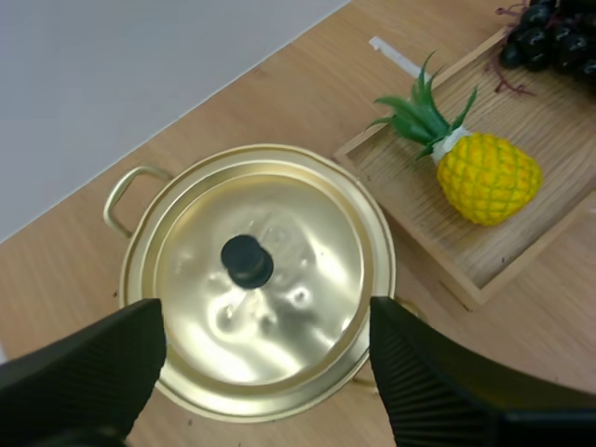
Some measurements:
Which side of the image would the black knob move toward on its way to the pineapple, the left or the right?
Right.
Given a maximum jaw aperture of 1 centimeter, is the black knob narrow enough to be grasped between the jaws? Write 1 for yes and 0 for no.
0
Does the pineapple need to move down or up in the image so that it reaches the black knob?
Down.
